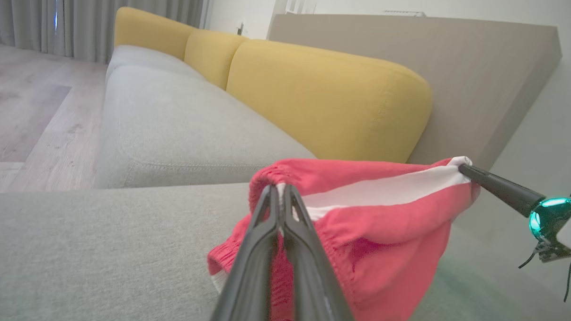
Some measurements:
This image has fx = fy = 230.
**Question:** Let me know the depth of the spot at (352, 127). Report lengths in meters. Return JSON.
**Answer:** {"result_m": 0.715}

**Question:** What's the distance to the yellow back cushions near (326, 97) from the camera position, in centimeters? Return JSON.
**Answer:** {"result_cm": 80.2}

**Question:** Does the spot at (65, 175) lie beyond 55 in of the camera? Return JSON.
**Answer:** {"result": false}

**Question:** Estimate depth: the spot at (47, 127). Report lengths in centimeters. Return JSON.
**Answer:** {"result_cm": 103.5}

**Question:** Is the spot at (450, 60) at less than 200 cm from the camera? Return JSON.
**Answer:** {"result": true}

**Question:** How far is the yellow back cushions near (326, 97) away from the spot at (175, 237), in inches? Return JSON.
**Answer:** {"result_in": 27.5}

